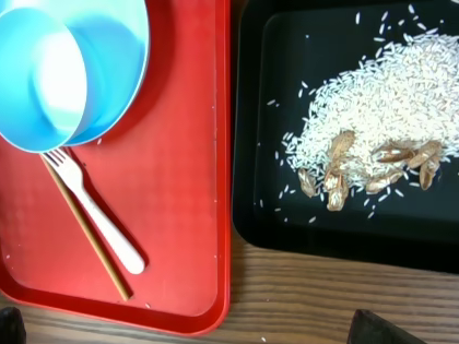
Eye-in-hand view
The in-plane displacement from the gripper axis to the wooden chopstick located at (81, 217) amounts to 11.1 centimetres left and 10.3 centimetres down.
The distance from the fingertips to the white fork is 30.0 centimetres.
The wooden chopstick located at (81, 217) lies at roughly 37.0 centimetres from the camera.
